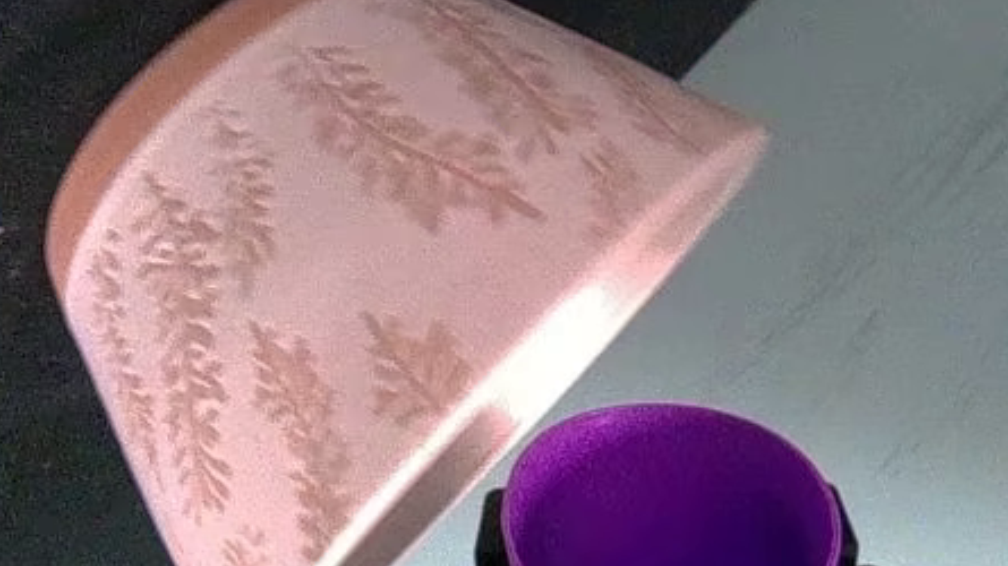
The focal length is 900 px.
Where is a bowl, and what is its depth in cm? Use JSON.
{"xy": [327, 247], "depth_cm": 11.9}
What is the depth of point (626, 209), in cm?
12.1
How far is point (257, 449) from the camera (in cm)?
11.6
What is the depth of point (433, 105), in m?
0.130
